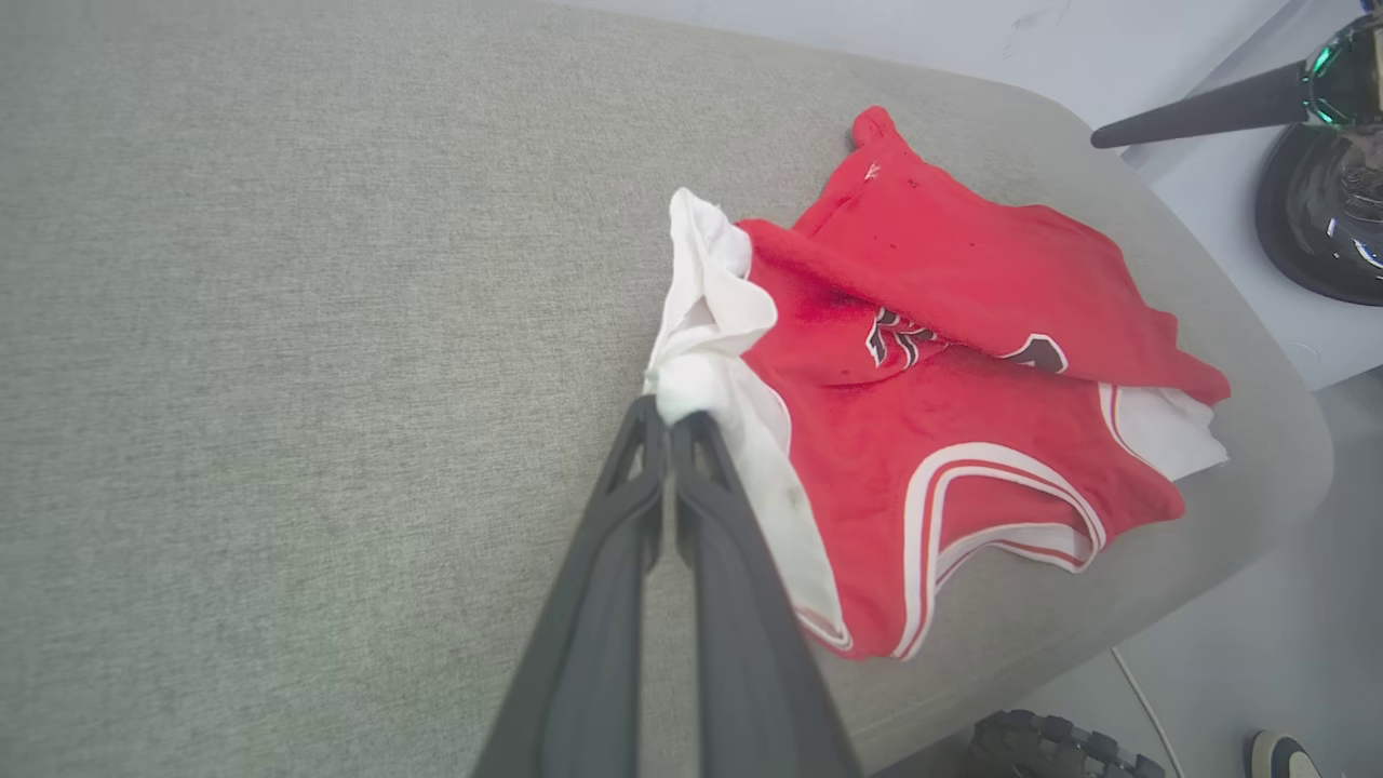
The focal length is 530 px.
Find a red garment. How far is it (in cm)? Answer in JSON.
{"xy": [963, 306], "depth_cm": 27.0}
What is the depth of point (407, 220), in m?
0.239
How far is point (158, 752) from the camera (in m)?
0.139
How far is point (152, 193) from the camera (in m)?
0.213
